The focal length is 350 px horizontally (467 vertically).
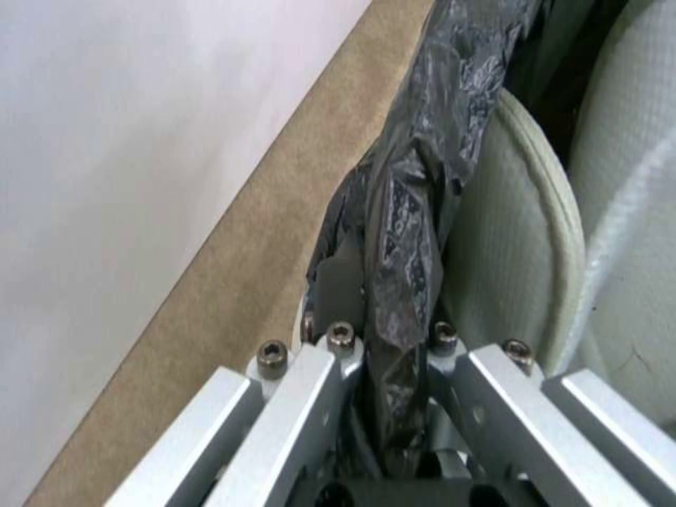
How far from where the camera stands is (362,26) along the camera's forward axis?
899mm

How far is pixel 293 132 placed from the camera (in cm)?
70.9

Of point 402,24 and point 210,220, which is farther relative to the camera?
point 402,24

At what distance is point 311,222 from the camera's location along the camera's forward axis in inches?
25.17

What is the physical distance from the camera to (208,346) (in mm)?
517

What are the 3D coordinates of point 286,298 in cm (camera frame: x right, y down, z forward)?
(-8.3, 5.8, 57.5)

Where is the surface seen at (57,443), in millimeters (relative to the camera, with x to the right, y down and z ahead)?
(-337, 173, 412)

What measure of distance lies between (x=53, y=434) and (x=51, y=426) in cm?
1.4

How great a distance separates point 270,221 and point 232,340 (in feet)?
0.578

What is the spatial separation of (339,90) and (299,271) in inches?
14.39

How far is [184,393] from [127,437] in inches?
3.06

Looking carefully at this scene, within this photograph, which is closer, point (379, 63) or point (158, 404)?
point (158, 404)

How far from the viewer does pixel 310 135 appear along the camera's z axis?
2.354 ft

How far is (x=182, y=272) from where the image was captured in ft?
1.729

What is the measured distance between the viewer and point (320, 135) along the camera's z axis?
0.723 metres

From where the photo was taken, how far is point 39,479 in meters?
0.410

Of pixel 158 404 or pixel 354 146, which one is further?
pixel 354 146
